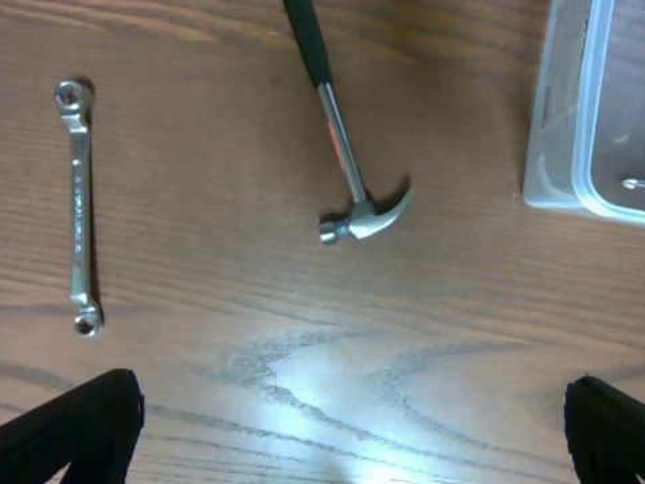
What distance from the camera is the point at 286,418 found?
0.962ft

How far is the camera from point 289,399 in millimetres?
293

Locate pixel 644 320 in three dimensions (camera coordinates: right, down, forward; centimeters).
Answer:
(21.8, 5.3, 27.7)

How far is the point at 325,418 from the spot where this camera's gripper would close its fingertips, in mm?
214

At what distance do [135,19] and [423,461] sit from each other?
1.161 feet

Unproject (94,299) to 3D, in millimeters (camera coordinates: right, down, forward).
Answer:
(-151, 38, 301)

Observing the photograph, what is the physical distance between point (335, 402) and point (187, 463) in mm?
107

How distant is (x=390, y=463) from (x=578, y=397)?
0.763 feet

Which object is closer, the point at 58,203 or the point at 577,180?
the point at 577,180

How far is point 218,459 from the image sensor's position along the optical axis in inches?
11.67

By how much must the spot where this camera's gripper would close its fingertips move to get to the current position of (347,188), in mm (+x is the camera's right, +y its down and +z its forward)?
(11, -69, 196)

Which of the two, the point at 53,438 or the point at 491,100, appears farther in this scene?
the point at 491,100

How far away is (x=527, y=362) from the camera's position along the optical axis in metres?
0.282

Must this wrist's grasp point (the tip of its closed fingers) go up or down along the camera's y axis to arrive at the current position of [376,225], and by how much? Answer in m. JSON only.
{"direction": "up", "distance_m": 0.045}

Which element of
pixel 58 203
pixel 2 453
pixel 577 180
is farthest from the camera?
pixel 58 203

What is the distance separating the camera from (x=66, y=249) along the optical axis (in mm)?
303

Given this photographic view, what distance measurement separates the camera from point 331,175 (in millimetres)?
292

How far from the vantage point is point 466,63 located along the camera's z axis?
0.285m

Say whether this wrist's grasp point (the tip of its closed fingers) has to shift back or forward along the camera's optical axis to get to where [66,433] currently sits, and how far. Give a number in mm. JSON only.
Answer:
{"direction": "back", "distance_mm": 19}

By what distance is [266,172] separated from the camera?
29.5 cm

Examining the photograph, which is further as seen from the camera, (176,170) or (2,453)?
(176,170)

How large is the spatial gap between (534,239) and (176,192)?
24.1 cm

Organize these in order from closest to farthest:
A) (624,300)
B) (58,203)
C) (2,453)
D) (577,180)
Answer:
(2,453) < (577,180) < (624,300) < (58,203)

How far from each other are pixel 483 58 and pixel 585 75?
0.357 feet

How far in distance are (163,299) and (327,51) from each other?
19.8cm

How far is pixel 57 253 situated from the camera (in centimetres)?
30.3

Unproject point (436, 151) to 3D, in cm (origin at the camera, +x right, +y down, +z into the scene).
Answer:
(7.6, -6.1, 28.7)
